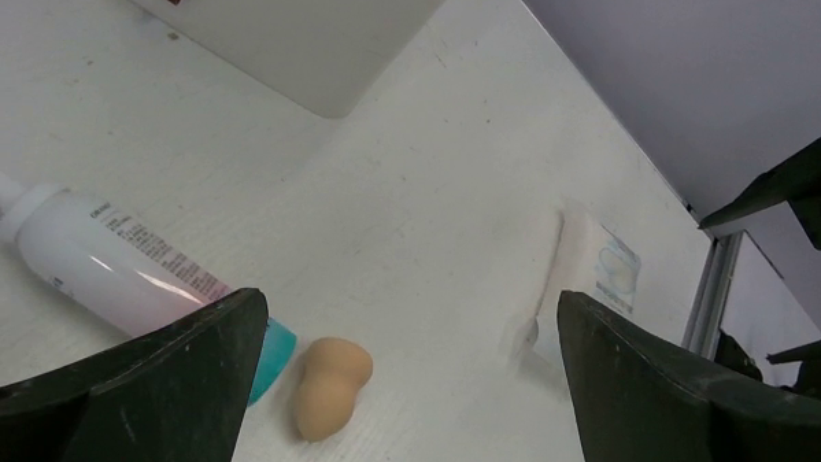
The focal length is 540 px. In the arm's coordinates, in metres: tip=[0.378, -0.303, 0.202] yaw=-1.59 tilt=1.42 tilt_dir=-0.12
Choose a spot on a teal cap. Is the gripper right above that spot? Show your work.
Teal cap: at (274, 358)
Where the gripper would land: (227, 413)
Error right in the image ≈ 0.008 m
Error up in the image ≈ 0.020 m
Image right, in the arm's axes = (cos(yaw), sin(yaw)) = (cos(-1.59), sin(-1.59)) = (-0.019, -1.000)
Image up, in the arm's axes = (-sin(yaw), cos(yaw)) = (1.000, -0.019)
Move = error right × image right + error up × image up = 0.008 × (-0.019, -1.000) + 0.020 × (1.000, -0.019) = (0.020, -0.008) m
New position = tip + move = (0.378, -0.303) + (0.020, -0.008) = (0.398, -0.311) m
Distance to move = √(0.020² + (-0.008)²) = 0.022 m
Lined up (within 0.02 m)? 0.022 ≥ 0.02, so no
